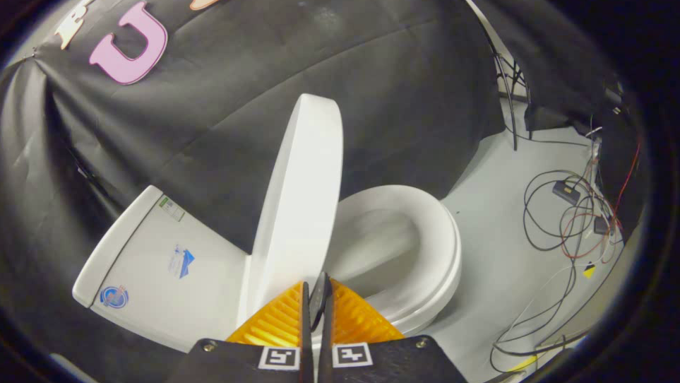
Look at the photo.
The point at 176,150 has a depth from the camera of 7.2 inches.
The point at 247,37 has a depth from the camera of 5.5 inches.
The point at 191,285 has a depth from the camera of 4.0 inches.
The point at 132,125 has a depth from the camera of 6.1 inches.
The point at 342,66 has a depth from the camera of 6.6 inches.
The point at 243,56 has a depth from the camera of 5.9 inches.
